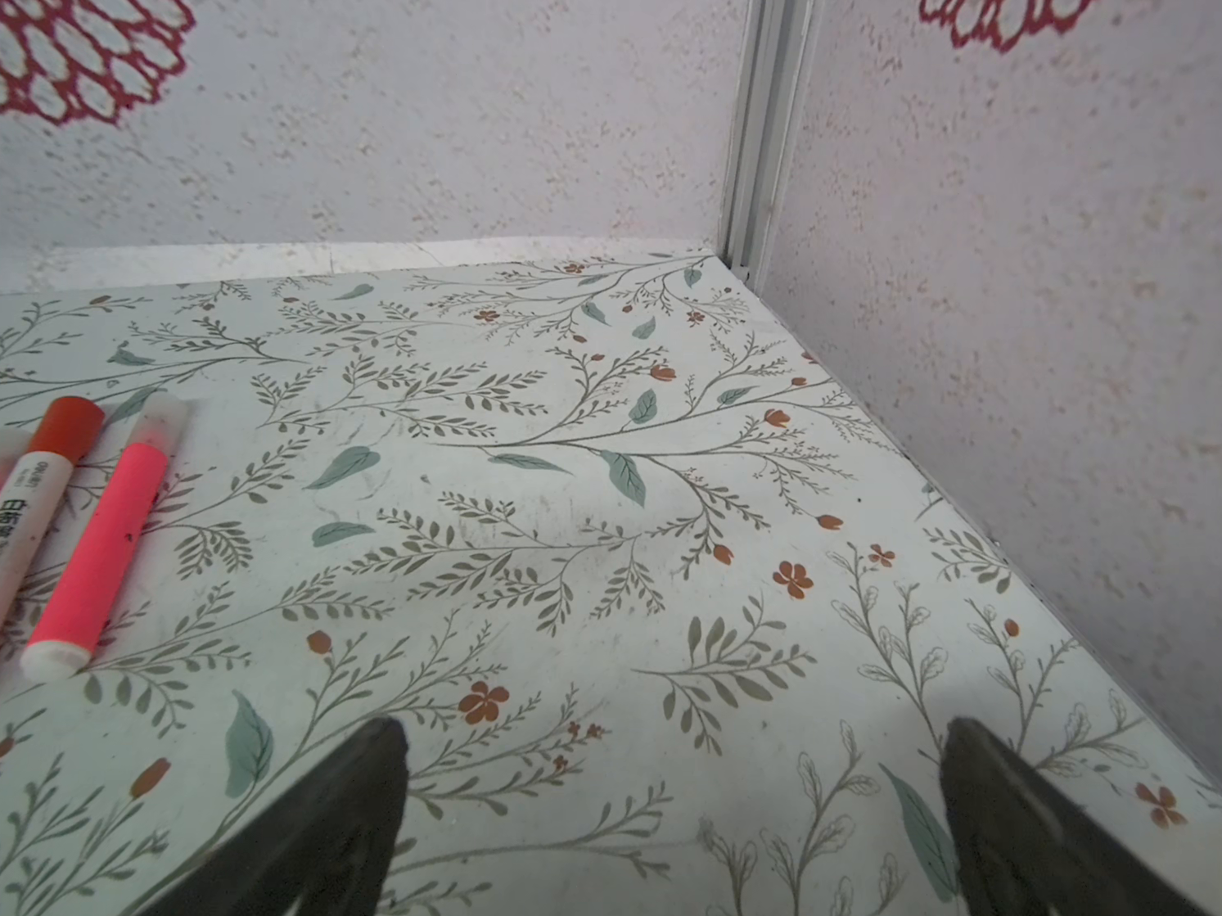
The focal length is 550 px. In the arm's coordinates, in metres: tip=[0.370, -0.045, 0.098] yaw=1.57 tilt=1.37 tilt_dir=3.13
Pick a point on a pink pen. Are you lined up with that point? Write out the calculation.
Pink pen: pixel (73, 619)
Spot straight below the gripper: (652, 909)
Gap right in the image ~ -0.191 m
Gap up in the image ~ 0.065 m
Image right, in the arm's axes = (cos(yaw), sin(yaw)) = (cos(1.57), sin(1.57)) = (0.001, 1.000)
Image up, in the arm's axes = (-sin(yaw), cos(yaw)) = (-1.000, 0.001)
Move = gap right * image right + gap up * image up = -0.191 * (0.001, 1.000) + 0.065 * (-1.000, 0.001) = (-0.065, -0.191) m
Target = tip + move = (0.370, -0.045) + (-0.065, -0.191) = (0.305, -0.236) m
Length of the move = sqrt((-0.065)**2 + (-0.191)**2) = 0.202 m
Lined up (within 0.02 m)? 0.202 >= 0.02, so no
